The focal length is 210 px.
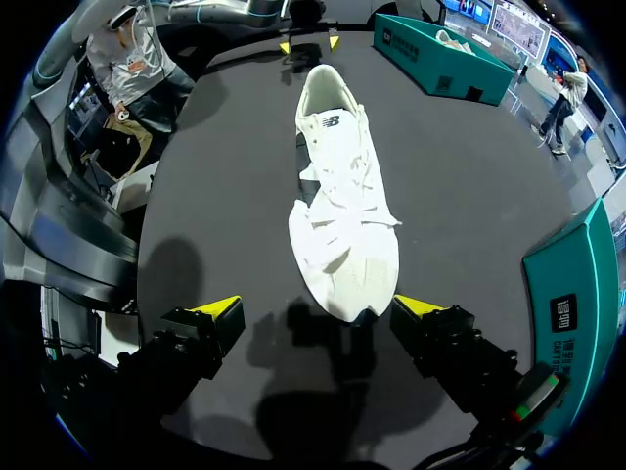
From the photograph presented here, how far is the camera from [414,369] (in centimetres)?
17.3

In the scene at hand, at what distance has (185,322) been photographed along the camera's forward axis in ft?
0.208

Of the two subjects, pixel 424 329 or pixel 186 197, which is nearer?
pixel 424 329

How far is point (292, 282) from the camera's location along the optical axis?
8.88 inches

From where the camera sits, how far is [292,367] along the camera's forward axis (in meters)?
0.186

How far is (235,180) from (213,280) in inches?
5.84

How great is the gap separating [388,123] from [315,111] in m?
0.155

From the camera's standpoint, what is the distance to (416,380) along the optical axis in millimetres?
167

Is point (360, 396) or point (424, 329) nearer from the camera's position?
point (424, 329)

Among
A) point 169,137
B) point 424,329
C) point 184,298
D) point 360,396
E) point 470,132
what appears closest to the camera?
point 424,329

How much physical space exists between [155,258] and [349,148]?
12.40 inches

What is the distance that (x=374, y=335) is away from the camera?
0.195m

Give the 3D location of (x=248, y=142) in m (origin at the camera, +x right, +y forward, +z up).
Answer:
(-0.117, 0.320, 0.141)

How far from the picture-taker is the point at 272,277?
229mm

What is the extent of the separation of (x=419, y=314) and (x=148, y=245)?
1.214 ft

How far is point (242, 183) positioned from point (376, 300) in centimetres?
23.8

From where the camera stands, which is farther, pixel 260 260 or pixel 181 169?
pixel 181 169

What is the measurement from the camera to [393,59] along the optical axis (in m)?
0.429

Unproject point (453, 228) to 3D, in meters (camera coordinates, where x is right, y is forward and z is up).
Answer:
(0.182, 0.236, -0.004)

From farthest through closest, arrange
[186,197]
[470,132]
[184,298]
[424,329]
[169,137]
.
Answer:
[169,137], [470,132], [186,197], [184,298], [424,329]

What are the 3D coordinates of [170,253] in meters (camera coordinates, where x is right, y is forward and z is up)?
(-0.217, 0.249, -0.041)

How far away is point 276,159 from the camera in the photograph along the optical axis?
0.981 ft

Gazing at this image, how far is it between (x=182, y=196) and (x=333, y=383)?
343mm
